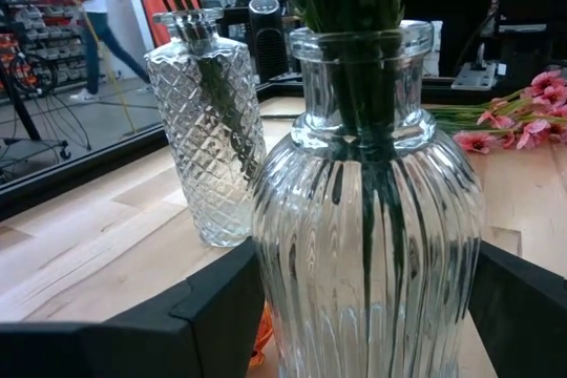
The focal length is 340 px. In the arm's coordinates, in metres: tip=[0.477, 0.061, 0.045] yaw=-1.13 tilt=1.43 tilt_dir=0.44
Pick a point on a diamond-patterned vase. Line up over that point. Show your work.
Diamond-patterned vase: pixel (198, 67)
Going straight down, the gripper lands at: (364, 370)
Offset right in the picture ≈ -0.074 m
Offset up in the picture ≈ 0.088 m
Picture right, in the arm's axes = (cos(yaw), sin(yaw)) = (cos(-1.13), sin(-1.13)) = (0.427, -0.904)
Picture up, in the arm's axes = (-sin(yaw), cos(yaw)) = (0.904, 0.427)
Move = offset right × picture right + offset up × picture up = -0.074 × (0.427, -0.904) + 0.088 × (0.904, 0.427) = (0.048, 0.104) m
Goal = tip + move = (0.477, 0.061) + (0.048, 0.104) = (0.525, 0.165) m
Length of the move = √(0.048² + 0.104²) = 0.115 m
Already lined up (within 0.02 m)? 0.115 ≥ 0.02, so no
